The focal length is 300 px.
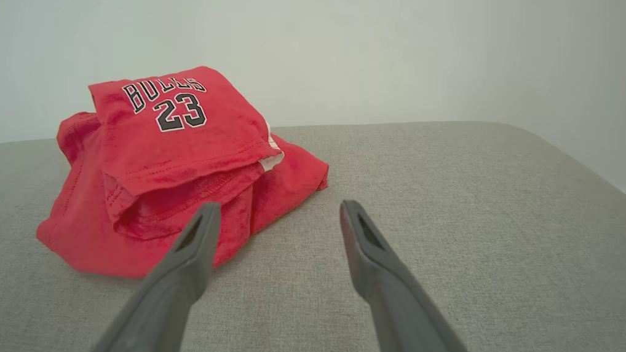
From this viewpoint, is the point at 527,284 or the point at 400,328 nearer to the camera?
the point at 400,328

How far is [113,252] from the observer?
20.8cm

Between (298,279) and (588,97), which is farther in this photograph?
(588,97)

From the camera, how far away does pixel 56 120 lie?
0.632 metres

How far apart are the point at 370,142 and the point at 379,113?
252mm

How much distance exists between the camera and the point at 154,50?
0.582 m

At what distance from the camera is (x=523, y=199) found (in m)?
0.309

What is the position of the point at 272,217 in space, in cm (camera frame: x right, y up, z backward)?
(-3.6, -3.8, -26.7)

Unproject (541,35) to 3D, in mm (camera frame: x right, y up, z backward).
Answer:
(425, 261, -594)

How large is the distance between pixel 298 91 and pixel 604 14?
58.2 cm

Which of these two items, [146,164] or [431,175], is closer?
[146,164]

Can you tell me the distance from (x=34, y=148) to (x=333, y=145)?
0.500 metres

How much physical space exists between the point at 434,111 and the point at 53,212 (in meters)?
0.655

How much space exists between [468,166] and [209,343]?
332mm

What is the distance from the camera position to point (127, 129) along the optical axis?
213 mm

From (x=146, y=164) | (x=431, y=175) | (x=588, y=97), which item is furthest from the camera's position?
(x=588, y=97)

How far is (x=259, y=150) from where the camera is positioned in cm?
23.7

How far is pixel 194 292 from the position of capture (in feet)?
0.259

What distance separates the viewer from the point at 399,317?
0.068m

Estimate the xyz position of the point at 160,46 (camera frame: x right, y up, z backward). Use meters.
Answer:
(-0.297, 0.253, -0.579)

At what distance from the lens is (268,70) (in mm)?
609

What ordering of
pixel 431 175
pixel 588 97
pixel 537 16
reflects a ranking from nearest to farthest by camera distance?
pixel 431 175 → pixel 537 16 → pixel 588 97

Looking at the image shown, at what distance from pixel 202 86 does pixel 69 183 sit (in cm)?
13.7
